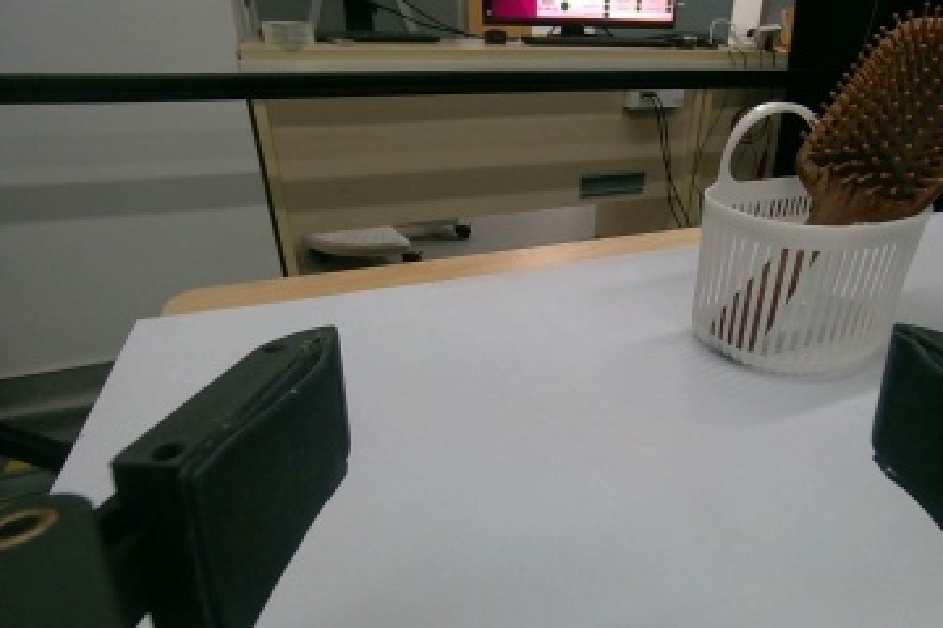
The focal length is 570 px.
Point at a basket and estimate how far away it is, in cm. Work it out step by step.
Pixel: (800, 281)
Endpoints: (704, 212), (903, 278)
Size in pixels = sqrt((903 - 704)^2 + (278 - 212)^2) = 210 px
Real size: about 12.1 cm
Depth = focal length * real size / size in pixels = 570 * 12.1 / 210 = 32.8 cm
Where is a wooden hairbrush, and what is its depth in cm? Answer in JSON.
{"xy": [933, 85], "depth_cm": 31.0}
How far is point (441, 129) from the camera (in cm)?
139.1
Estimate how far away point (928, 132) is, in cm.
31.1
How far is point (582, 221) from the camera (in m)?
2.233
